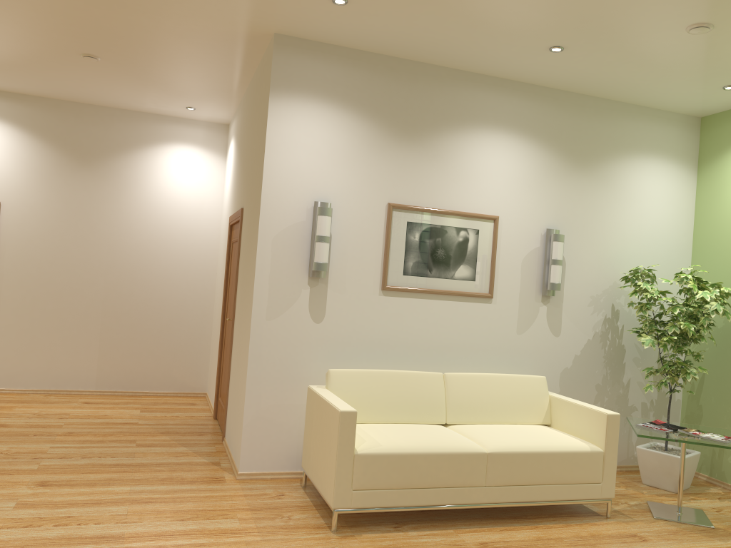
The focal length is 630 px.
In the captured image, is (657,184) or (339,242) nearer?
(339,242)

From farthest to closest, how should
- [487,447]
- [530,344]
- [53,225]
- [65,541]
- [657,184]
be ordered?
[53,225]
[657,184]
[530,344]
[487,447]
[65,541]

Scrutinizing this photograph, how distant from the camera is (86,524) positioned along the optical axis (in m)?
3.68

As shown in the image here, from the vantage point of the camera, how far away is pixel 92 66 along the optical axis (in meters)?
5.92

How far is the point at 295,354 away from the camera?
483 cm

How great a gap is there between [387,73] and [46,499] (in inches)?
153

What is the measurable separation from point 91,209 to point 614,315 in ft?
18.9

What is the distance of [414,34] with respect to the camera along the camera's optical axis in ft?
15.1

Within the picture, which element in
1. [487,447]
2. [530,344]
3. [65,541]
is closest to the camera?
[65,541]

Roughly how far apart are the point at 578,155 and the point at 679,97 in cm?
98

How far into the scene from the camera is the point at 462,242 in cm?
526

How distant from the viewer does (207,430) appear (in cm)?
608

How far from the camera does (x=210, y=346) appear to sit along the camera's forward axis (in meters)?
7.75

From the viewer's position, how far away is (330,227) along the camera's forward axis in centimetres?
478

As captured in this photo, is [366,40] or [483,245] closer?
[366,40]

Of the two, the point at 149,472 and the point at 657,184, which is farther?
the point at 657,184

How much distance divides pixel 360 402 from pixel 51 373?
14.5ft

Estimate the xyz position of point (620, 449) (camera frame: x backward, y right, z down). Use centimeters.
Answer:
(-577, 233, 160)

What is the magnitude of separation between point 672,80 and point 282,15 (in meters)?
3.15

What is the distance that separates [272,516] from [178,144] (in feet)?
16.5

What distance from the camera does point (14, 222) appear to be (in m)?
7.07

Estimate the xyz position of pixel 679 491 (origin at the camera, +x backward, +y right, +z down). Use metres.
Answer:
(-4.66, 2.31, 1.60)

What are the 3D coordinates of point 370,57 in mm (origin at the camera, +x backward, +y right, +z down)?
(-4996, 37, -1710)
